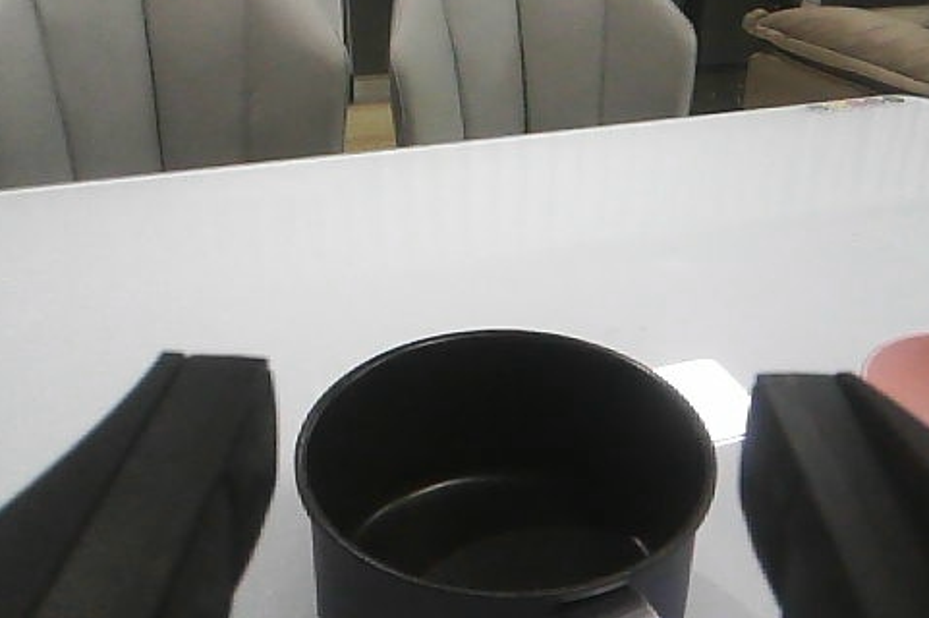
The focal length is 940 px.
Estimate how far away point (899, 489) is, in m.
0.09
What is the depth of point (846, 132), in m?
1.01
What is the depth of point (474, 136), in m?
1.37
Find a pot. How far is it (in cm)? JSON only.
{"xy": [505, 487], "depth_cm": 47.8}
